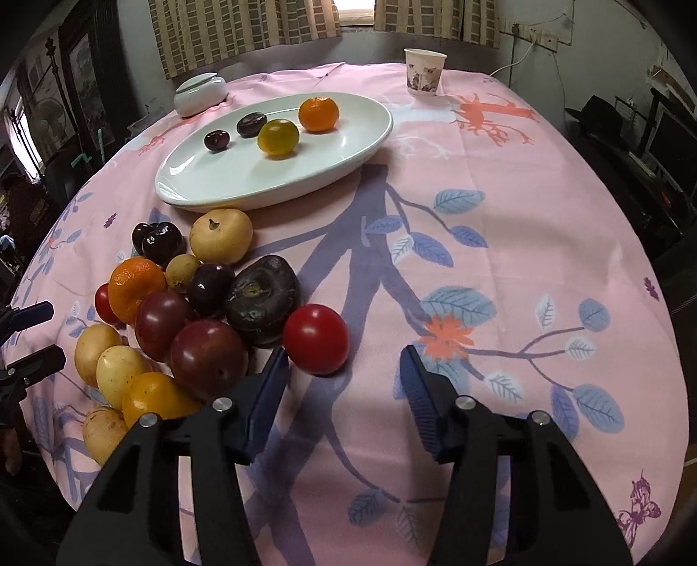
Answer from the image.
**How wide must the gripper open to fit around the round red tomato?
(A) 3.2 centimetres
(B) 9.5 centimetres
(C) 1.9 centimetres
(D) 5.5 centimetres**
(A) 3.2 centimetres

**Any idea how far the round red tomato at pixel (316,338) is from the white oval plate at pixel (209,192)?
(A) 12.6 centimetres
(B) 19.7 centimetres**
(B) 19.7 centimetres

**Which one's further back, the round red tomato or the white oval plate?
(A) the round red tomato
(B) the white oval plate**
(B) the white oval plate

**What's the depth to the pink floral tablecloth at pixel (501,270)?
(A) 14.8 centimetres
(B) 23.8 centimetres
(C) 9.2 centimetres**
(A) 14.8 centimetres

